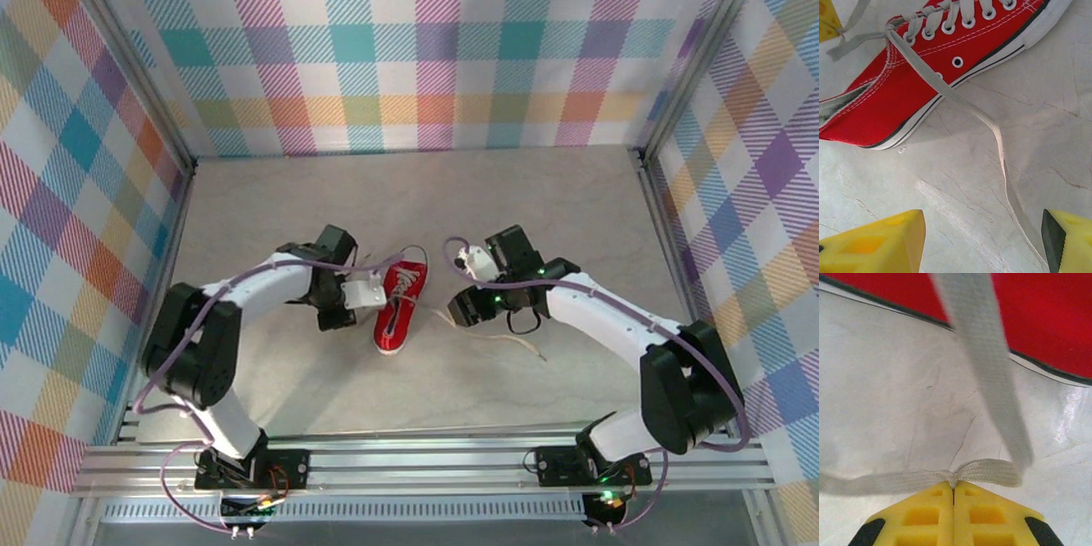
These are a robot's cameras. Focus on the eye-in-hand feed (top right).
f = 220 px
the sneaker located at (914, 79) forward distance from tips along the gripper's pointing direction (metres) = 0.098
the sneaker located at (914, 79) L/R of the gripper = left
